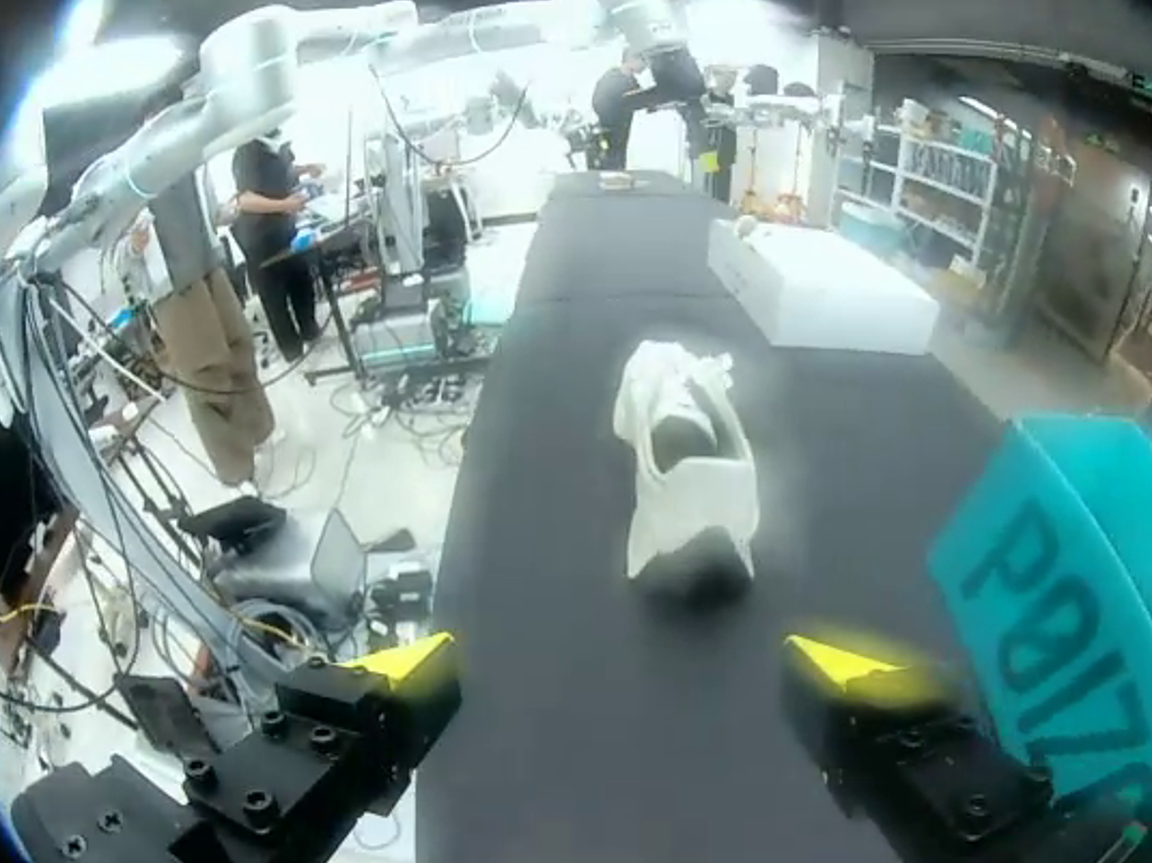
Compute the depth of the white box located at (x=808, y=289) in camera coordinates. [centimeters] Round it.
54 centimeters
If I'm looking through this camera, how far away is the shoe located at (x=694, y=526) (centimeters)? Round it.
29 centimeters
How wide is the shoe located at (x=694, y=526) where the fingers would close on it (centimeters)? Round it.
8 centimeters
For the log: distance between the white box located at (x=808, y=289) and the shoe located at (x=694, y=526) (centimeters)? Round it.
43 centimeters
